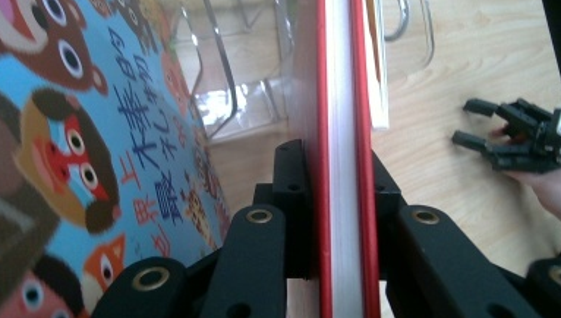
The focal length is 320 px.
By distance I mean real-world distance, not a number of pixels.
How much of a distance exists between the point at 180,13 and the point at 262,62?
0.302 feet

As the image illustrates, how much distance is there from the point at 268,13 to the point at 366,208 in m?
0.330

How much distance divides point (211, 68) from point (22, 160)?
0.863ft

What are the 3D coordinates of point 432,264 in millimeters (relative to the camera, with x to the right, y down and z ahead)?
(28, 20, 58)

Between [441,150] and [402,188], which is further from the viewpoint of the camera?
[441,150]

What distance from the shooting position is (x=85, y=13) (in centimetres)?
13.2

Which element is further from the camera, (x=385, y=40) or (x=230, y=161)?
(x=230, y=161)

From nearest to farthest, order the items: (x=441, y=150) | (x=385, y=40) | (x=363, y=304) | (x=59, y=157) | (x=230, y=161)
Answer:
(x=363, y=304)
(x=59, y=157)
(x=385, y=40)
(x=230, y=161)
(x=441, y=150)

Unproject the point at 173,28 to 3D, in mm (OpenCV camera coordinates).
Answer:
(-103, -126, 310)

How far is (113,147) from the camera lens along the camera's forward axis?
0.393ft

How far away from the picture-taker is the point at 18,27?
0.088 m

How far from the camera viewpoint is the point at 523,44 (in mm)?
539

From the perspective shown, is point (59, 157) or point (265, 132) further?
point (265, 132)

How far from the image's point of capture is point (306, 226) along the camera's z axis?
3.29 inches

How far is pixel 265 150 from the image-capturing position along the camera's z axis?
1.104 feet

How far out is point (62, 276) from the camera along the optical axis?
0.248 feet

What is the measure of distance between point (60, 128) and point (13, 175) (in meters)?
0.025

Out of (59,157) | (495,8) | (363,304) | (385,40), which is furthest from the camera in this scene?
(495,8)

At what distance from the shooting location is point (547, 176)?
1.329 ft

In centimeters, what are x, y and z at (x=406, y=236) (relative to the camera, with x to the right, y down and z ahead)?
(2.8, 1.7, 6.9)

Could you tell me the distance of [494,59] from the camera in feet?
1.651

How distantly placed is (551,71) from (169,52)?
66.5 centimetres
